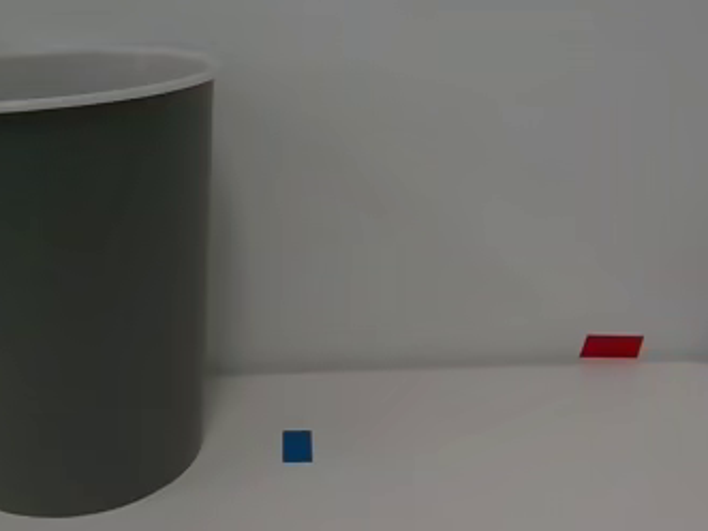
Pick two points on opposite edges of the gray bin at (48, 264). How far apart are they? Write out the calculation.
True span: about 28.0 cm
Edges: (10, 58), (37, 514)
Apparent span = sqrt((37 - 10)^2 + (514 - 58)^2) = 457 px
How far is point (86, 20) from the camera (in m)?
0.52
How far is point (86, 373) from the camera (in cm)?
43.2
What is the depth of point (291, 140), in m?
0.55
